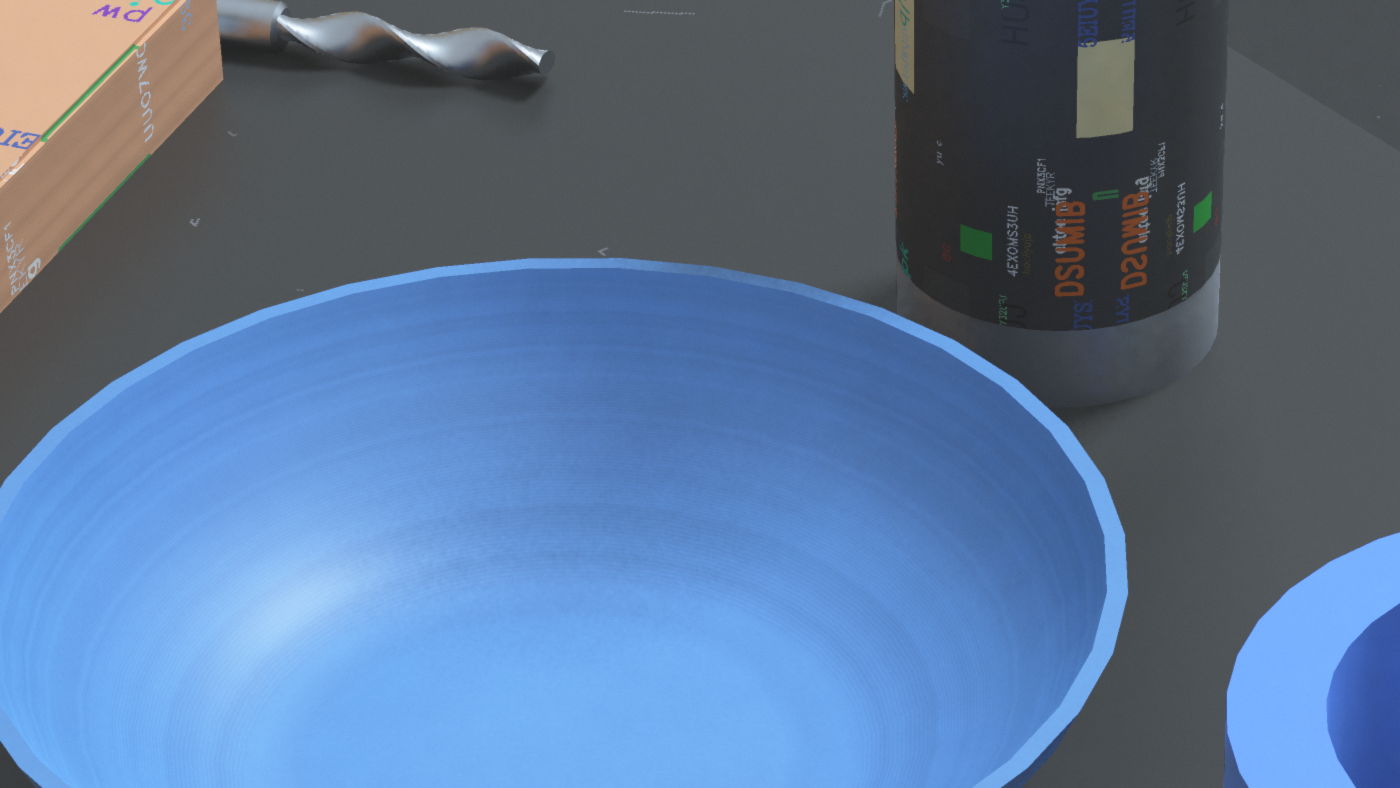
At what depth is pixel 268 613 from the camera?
0.802 meters

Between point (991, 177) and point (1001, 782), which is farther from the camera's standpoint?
point (991, 177)

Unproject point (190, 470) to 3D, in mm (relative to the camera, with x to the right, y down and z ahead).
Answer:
(-79, 12, 806)

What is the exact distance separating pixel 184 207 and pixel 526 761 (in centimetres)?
18.2

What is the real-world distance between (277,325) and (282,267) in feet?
0.289

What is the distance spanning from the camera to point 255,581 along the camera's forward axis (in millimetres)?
804

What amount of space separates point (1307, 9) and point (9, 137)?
1.933 meters

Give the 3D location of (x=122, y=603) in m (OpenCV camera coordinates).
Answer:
(-0.087, 0.032, 0.787)

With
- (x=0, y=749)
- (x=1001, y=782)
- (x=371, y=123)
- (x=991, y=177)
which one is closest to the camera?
(x=1001, y=782)

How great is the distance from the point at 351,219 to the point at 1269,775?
0.893 ft

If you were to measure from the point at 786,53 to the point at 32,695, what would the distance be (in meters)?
0.260

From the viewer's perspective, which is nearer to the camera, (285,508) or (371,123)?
(285,508)

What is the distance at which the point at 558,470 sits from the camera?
0.824 m

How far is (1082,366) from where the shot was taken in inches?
33.70

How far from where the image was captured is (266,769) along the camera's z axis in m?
0.776

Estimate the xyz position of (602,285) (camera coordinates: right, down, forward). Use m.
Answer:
(-0.015, -0.017, 0.826)

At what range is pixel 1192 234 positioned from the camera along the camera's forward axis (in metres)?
0.853

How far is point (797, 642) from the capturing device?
0.799 meters

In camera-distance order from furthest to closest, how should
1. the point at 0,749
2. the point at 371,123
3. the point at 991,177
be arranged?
the point at 371,123
the point at 991,177
the point at 0,749

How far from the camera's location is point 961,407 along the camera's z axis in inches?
31.51

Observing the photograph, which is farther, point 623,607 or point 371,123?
point 371,123

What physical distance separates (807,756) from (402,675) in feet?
0.215

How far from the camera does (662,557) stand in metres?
0.815
